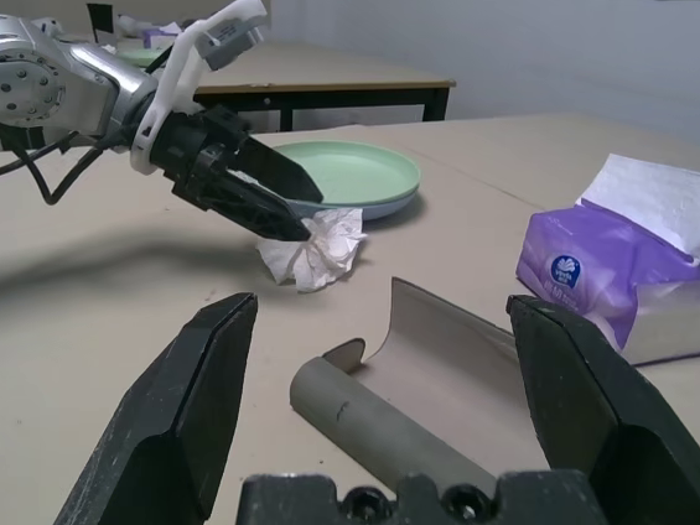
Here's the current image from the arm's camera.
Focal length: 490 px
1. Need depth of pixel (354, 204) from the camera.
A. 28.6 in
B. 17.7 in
B.
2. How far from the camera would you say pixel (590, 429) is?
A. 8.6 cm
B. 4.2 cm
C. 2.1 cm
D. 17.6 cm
A.
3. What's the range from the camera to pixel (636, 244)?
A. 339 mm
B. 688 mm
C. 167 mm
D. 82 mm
A.
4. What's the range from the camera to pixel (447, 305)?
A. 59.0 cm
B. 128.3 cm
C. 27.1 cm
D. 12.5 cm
C.
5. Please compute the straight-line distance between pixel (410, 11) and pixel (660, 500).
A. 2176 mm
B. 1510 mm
A.
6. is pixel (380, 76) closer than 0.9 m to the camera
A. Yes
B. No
B.
